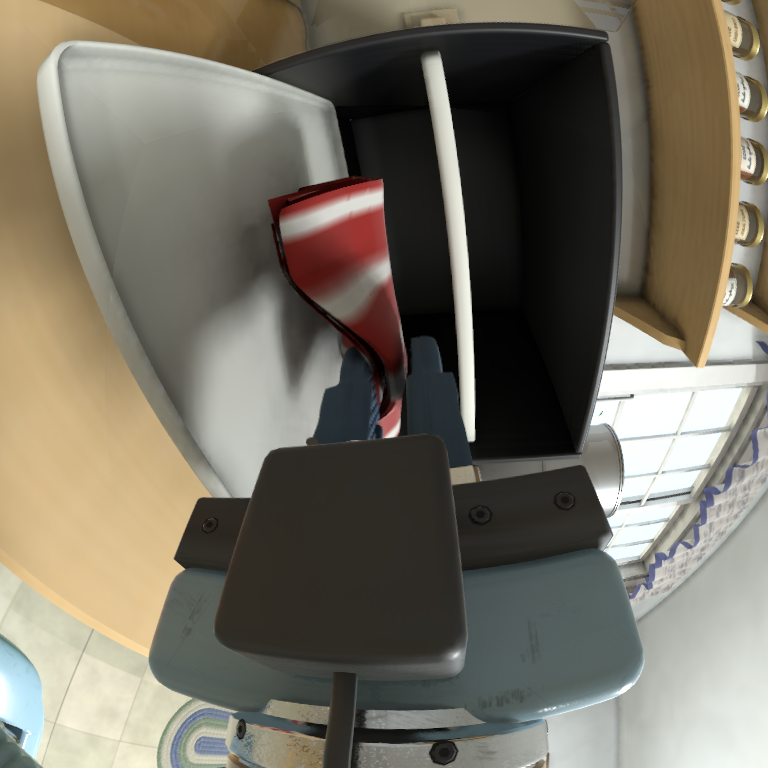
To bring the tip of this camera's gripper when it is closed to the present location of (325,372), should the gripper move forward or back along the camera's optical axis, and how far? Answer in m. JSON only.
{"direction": "forward", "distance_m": 0.103}

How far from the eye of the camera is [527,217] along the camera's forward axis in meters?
0.407

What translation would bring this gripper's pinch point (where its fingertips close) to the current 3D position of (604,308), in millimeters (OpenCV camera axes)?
(148, -45, 52)

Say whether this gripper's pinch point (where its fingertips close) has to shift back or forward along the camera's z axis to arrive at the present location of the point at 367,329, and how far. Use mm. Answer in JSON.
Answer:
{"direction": "back", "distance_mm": 21}

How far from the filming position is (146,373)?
3.66 inches

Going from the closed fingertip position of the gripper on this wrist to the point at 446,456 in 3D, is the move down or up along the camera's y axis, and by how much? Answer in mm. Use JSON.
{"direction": "down", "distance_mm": 18}

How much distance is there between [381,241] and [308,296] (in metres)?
0.047

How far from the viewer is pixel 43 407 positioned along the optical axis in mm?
109

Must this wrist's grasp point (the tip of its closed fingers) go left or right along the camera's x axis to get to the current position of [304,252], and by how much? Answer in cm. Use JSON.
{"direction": "left", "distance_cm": 3.6}

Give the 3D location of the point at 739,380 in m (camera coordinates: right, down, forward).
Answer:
(0.907, -0.009, 0.581)

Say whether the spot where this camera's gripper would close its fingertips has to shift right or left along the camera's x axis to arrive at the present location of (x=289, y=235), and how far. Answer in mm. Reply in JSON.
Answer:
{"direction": "left", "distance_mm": 40}

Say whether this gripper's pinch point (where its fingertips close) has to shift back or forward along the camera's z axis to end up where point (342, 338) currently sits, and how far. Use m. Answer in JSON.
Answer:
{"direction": "forward", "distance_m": 0.128}

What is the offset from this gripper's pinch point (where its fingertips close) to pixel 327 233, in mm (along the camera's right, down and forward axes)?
(-27, -53, -25)

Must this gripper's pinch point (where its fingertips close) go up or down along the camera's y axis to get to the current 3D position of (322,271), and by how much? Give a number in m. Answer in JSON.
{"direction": "up", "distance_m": 0.038}

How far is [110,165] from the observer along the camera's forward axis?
75 mm

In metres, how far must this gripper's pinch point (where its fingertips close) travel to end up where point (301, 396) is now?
0.085

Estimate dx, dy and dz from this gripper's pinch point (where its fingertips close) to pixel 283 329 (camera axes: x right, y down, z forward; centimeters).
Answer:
(-6.3, -2.4, 4.1)

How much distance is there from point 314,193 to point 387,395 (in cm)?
9.2

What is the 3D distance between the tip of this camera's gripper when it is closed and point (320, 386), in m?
0.106

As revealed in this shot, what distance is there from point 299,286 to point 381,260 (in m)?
0.045
